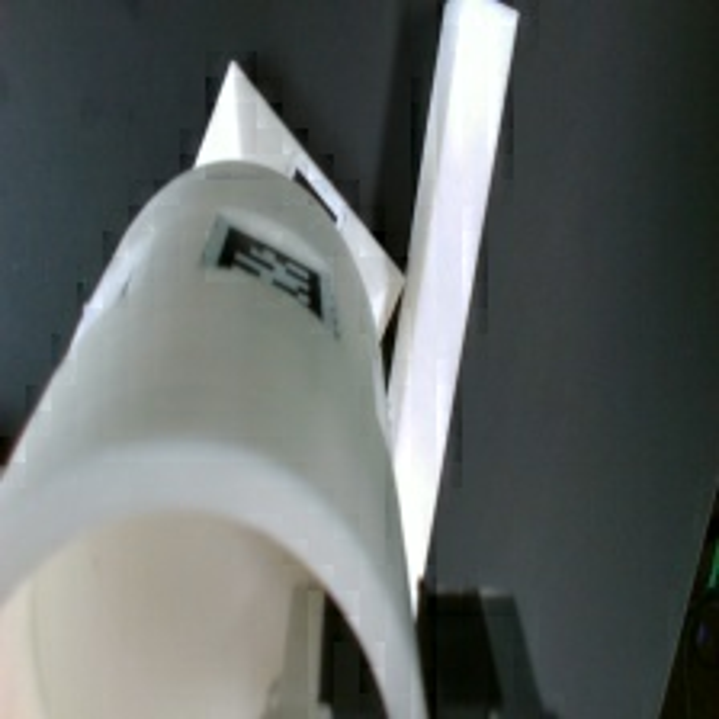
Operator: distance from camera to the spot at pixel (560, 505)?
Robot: 9.8in
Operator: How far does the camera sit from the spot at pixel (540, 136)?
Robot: 8.7in
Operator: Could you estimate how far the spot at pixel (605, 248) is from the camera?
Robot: 9.1in
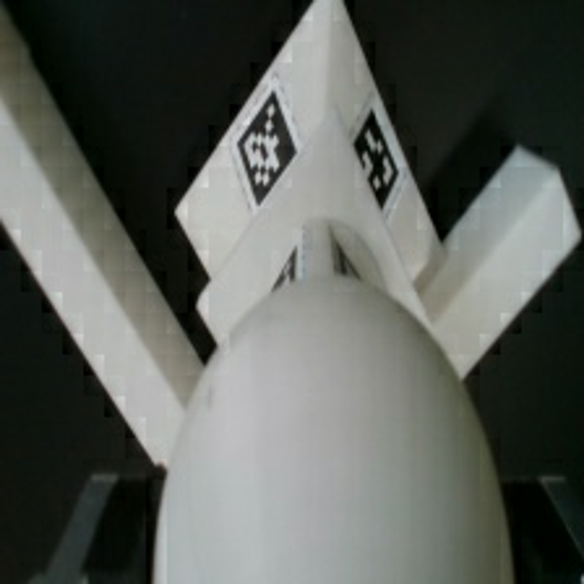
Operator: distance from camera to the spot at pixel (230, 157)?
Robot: 6.9in
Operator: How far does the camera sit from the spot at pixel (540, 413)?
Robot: 8.4in
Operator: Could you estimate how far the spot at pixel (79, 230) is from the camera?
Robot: 6.4in
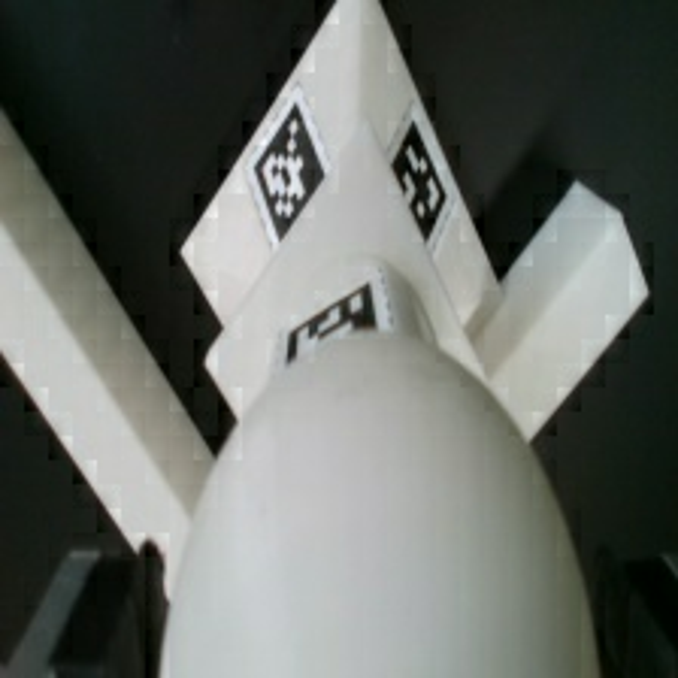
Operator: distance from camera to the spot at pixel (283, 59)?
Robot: 6.7in
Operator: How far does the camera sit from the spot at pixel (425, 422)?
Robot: 2.2in
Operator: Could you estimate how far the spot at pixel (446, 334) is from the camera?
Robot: 5.0in
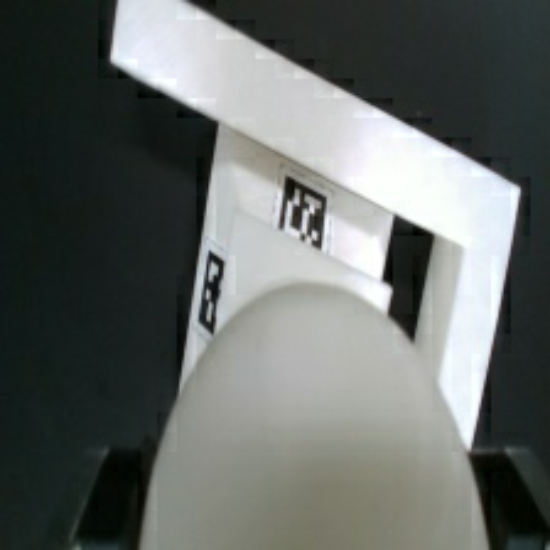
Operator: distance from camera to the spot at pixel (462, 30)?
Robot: 7.3in
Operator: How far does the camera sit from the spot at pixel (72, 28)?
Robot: 7.1in
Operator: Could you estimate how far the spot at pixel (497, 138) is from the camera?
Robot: 7.5in
